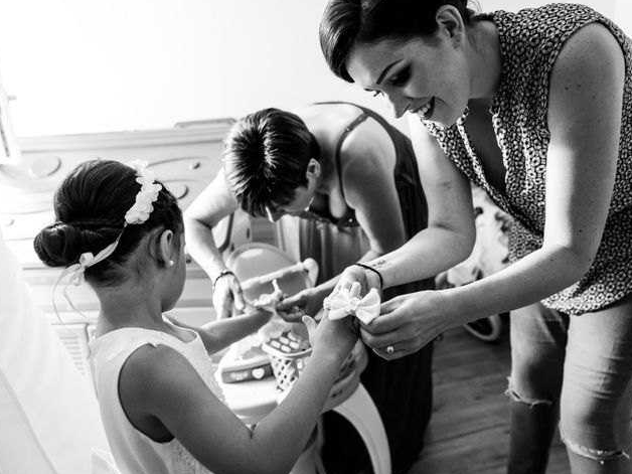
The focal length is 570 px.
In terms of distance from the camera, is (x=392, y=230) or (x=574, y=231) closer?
(x=574, y=231)

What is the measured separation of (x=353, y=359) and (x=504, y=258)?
3.65 feet

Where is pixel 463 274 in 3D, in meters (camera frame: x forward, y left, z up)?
(2.36, -0.61, -0.15)

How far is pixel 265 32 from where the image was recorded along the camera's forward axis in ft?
6.99

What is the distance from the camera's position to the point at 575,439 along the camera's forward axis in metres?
1.05

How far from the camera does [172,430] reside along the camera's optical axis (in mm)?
779

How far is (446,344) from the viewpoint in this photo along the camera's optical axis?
101 inches

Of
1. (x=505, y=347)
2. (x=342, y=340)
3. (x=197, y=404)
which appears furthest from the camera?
(x=505, y=347)

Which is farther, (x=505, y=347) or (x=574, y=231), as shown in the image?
(x=505, y=347)

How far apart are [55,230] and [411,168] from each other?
94 cm

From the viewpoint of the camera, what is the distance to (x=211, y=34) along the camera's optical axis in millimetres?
2108

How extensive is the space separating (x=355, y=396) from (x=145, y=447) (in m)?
0.66

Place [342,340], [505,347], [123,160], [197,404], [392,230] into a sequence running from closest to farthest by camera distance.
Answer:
[197,404] → [342,340] → [392,230] → [123,160] → [505,347]

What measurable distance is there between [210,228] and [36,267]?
54 cm

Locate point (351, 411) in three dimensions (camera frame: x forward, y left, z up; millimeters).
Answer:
(1377, -86, -419)

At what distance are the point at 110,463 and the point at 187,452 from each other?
30 centimetres

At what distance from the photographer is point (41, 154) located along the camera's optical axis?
1892 mm

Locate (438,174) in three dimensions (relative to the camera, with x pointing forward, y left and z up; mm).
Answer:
(1094, -234, 119)

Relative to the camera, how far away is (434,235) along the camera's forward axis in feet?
3.59

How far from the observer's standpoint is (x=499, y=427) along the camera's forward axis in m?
1.96

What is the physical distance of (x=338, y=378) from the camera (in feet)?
4.23

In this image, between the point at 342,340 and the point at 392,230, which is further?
the point at 392,230

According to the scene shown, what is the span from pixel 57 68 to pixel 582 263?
6.50 ft
